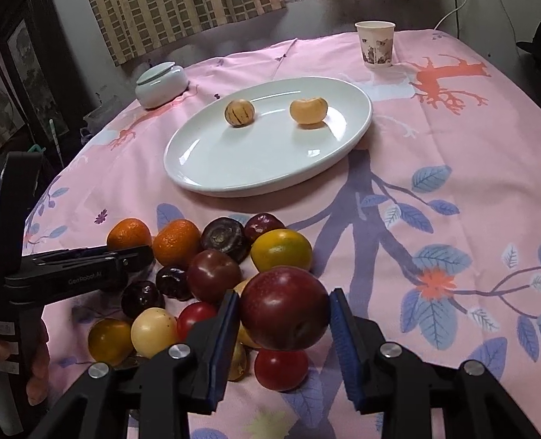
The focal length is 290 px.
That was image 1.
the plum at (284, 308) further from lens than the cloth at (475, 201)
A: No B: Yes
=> A
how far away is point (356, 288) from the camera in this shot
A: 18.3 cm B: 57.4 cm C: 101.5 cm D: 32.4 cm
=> A
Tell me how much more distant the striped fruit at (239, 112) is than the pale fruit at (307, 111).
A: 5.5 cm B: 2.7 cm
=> A
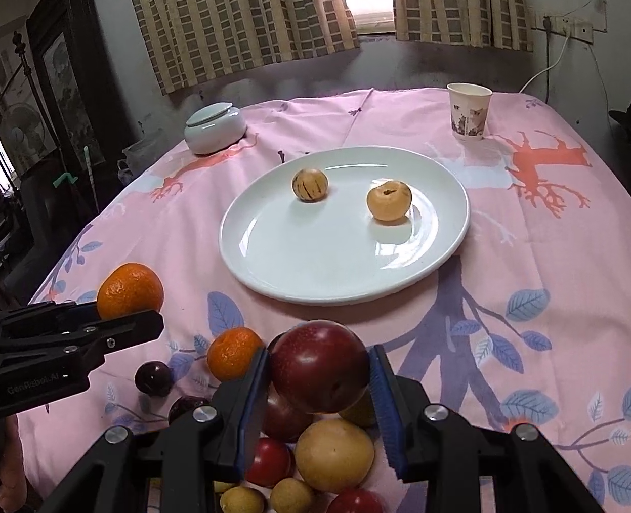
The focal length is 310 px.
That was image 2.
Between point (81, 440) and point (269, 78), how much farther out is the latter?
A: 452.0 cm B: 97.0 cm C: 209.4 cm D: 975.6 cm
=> B
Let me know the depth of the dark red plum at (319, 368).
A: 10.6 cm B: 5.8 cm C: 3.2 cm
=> A
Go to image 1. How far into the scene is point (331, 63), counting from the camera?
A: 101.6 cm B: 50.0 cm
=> B
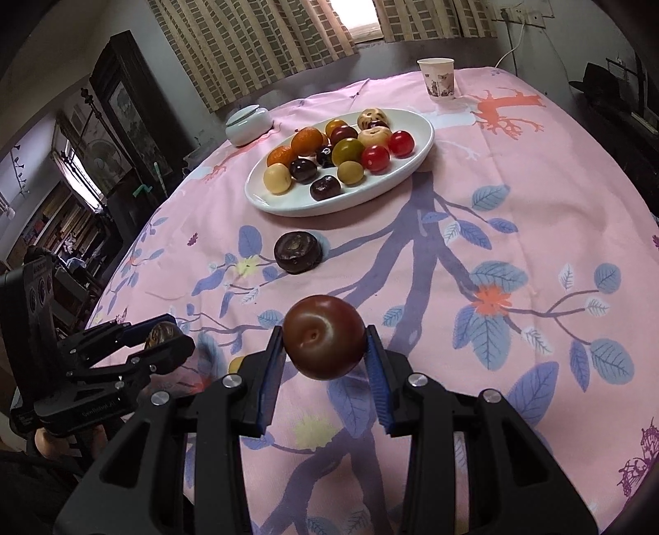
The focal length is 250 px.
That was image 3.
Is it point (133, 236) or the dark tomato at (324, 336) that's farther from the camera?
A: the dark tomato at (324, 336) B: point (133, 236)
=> B
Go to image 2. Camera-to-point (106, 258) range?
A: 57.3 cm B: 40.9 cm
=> B
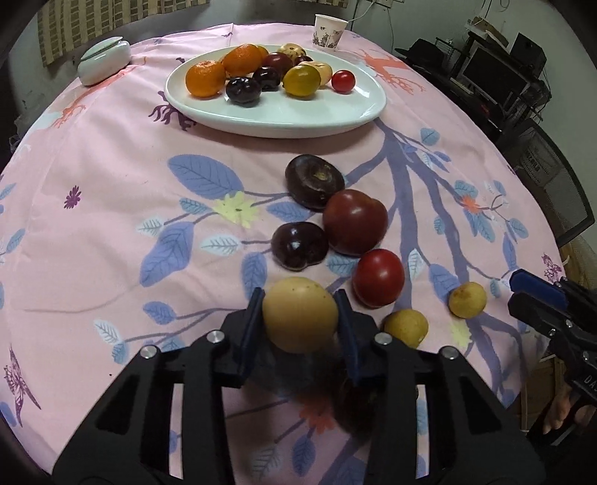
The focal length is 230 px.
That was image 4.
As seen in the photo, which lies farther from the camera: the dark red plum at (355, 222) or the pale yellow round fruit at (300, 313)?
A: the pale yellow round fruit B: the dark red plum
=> B
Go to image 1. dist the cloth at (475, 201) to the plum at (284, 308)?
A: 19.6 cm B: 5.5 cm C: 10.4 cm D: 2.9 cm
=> A
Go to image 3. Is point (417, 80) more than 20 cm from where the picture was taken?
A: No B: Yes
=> B
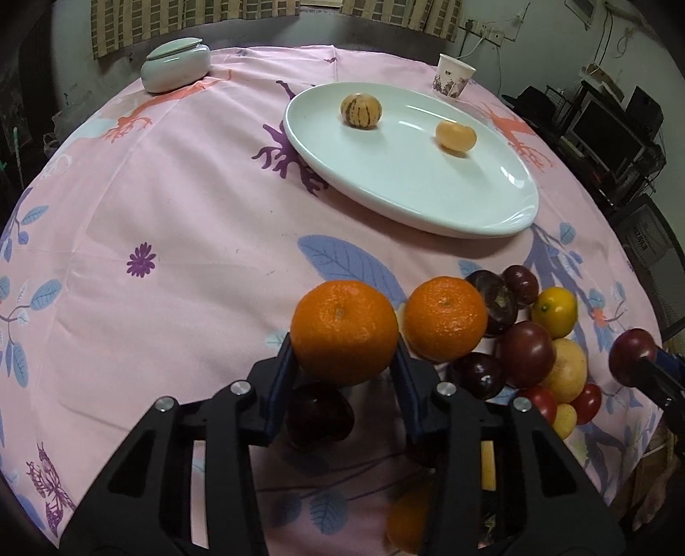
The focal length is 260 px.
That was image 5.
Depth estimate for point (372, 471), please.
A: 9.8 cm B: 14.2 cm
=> A
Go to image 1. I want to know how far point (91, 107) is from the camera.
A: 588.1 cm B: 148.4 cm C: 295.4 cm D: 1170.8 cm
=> B
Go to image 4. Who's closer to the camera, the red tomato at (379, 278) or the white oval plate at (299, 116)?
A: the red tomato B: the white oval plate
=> A
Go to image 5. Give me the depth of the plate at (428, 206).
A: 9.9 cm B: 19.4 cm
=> B
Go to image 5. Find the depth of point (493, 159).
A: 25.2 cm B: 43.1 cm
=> A
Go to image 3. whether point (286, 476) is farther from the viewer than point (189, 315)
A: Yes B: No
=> B
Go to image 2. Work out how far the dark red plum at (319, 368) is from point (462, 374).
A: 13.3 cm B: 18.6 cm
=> A
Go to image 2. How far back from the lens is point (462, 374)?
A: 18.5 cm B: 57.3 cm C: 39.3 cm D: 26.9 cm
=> A
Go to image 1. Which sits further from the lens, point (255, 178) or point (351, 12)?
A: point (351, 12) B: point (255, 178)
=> A
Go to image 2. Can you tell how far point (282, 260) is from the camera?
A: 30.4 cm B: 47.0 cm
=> A
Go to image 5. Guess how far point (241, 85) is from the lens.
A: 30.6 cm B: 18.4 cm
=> A
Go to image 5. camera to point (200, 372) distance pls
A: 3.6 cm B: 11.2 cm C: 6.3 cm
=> B
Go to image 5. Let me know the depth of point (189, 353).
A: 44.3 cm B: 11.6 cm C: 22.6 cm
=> B
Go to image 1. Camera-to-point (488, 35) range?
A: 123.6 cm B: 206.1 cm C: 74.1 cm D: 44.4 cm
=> C
